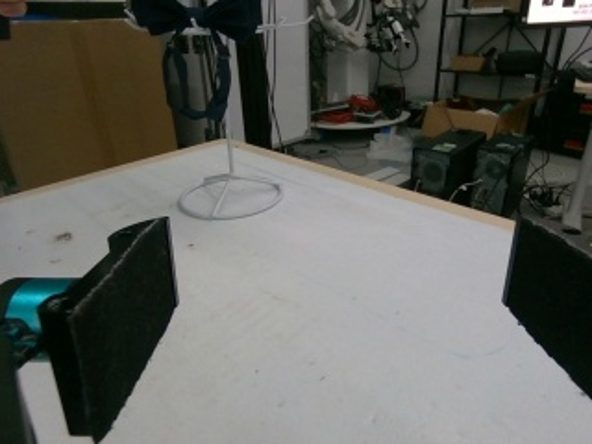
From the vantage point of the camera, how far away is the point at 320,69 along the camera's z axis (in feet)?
9.959

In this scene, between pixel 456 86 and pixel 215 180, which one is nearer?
pixel 215 180

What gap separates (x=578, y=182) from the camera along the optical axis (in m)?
1.581

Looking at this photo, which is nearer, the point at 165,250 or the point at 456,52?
the point at 165,250

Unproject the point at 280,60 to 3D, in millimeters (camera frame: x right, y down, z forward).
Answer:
(-96, -992, 2457)

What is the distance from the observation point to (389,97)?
3.196 meters

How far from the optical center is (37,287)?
0.072 meters

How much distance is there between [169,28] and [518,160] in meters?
1.619

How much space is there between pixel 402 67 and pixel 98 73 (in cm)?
243.4

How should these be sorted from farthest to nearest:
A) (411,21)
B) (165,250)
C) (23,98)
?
1. (411,21)
2. (23,98)
3. (165,250)

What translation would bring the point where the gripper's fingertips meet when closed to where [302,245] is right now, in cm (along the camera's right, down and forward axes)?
(-0.3, 1.6, 31.1)

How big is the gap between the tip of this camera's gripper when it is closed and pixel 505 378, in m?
0.218

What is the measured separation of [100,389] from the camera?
64 mm

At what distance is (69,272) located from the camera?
395 mm

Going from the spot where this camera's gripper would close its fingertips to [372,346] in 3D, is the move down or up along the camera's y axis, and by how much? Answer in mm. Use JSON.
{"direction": "down", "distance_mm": 83}

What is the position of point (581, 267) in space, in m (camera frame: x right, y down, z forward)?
(0.052, 0.008, 0.073)

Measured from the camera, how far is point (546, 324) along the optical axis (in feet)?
0.271

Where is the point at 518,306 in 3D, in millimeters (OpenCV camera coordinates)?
(51, 19, 90)

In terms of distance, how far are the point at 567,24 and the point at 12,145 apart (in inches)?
87.92

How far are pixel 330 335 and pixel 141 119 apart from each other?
6.415 ft

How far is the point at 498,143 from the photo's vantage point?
1.678 metres

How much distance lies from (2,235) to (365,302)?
432 millimetres

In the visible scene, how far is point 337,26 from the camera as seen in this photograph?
2664 millimetres

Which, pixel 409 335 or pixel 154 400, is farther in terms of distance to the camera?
pixel 409 335

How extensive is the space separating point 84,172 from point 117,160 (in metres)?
0.164

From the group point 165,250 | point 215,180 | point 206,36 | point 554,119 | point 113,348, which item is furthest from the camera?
point 554,119

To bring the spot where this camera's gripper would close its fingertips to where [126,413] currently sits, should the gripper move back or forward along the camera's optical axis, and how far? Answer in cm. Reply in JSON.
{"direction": "forward", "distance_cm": 13.8}
